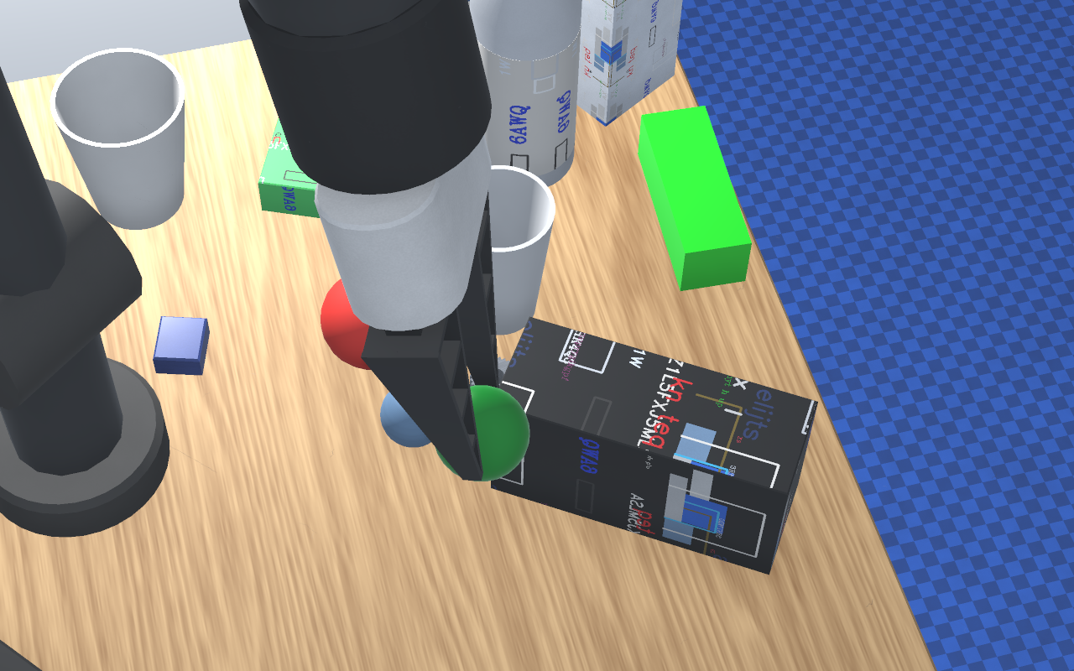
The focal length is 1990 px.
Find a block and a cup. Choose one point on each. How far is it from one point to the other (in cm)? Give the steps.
Block: at (693, 198), depth ≈ 127.0 cm
Cup: at (125, 113), depth ≈ 129.4 cm
Gap in the image plane ≈ 37.1 cm
Depth gap = 129.4 - 127.0 = 2.4 cm
Straight-line distance = √(gap in the image plane² + depth gap²) = √(37.1² + 2.4²) = 37.2 cm
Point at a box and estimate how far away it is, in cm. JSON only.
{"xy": [656, 444], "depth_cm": 110.1}
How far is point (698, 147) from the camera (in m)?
1.295
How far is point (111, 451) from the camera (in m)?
1.158
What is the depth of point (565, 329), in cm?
114.5
